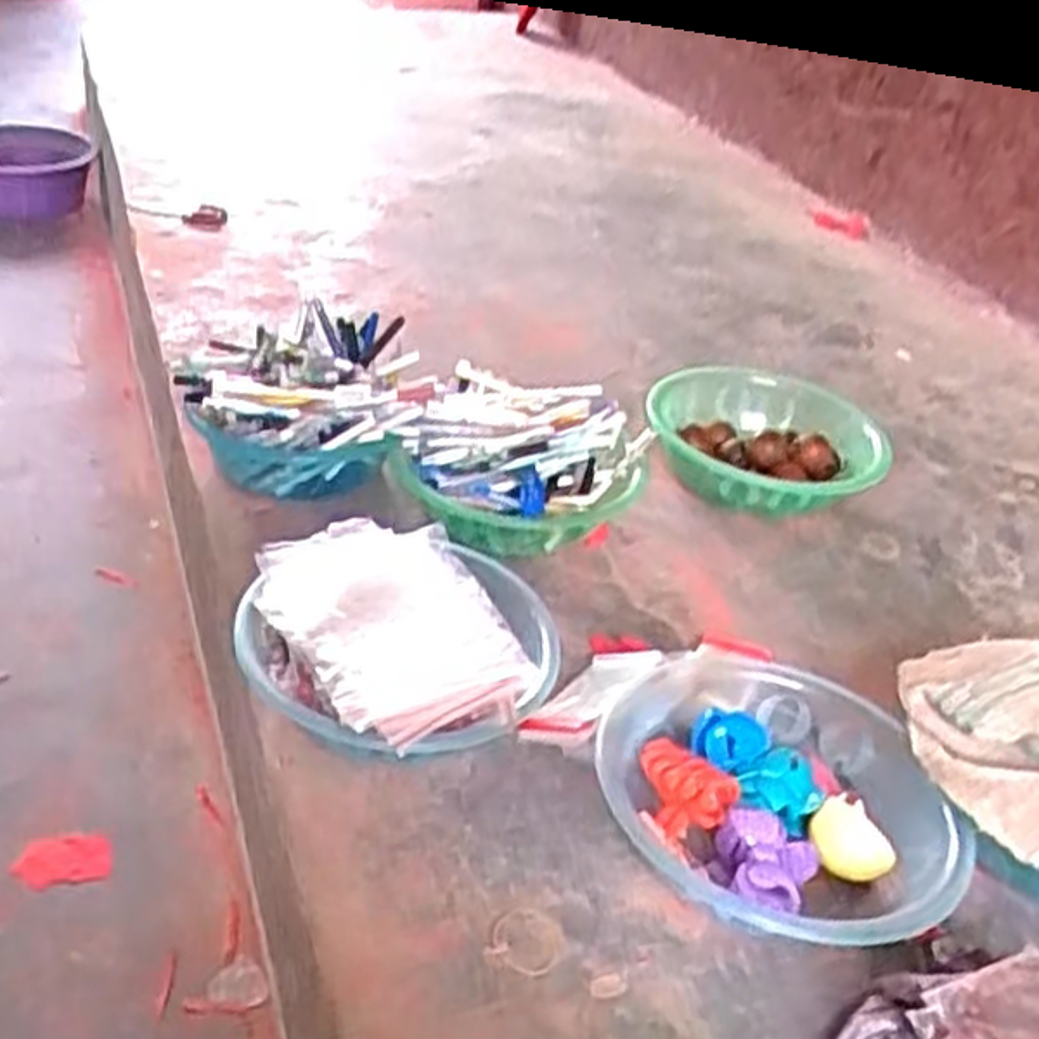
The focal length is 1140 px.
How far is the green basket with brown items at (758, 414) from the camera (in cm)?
116.2
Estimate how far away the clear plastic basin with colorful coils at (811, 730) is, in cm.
79.0
